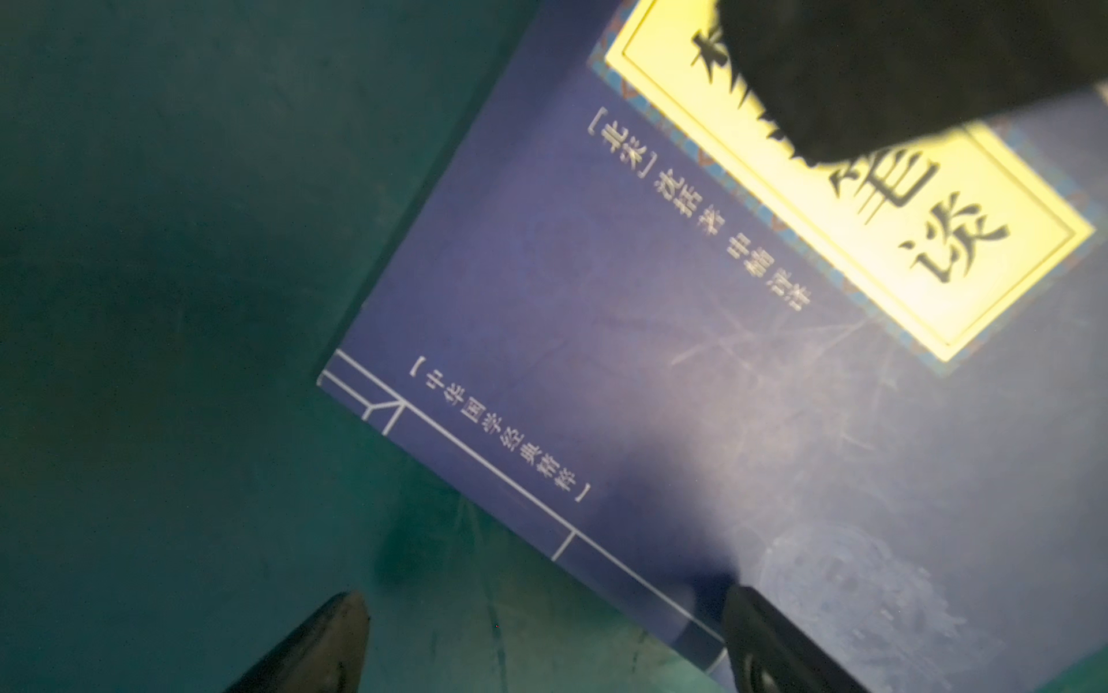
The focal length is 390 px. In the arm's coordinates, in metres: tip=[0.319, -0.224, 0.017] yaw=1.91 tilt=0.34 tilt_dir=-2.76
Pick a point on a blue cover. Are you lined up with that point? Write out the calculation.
Blue cover: pixel (702, 436)
Spot straight below the gripper: (549, 566)
Gap right in the picture ≈ 0.036 m
Gap up in the picture ≈ 0.033 m
Picture right, in the arm's axes = (cos(yaw), sin(yaw)) = (cos(1.91), sin(1.91)) = (-0.333, 0.943)
Picture up, in the arm's axes = (-sin(yaw), cos(yaw)) = (-0.943, -0.333)
Move = gap right × picture right + gap up × picture up = 0.036 × (-0.333, 0.943) + 0.033 × (-0.943, -0.333) = (-0.043, 0.023) m
Target = tip + move = (0.319, -0.224) + (-0.043, 0.023) = (0.276, -0.201) m
Length of the move = √((-0.043)² + 0.023²) = 0.049 m
Lined up (within 0.02 m)? 0.049 ≥ 0.02, so no
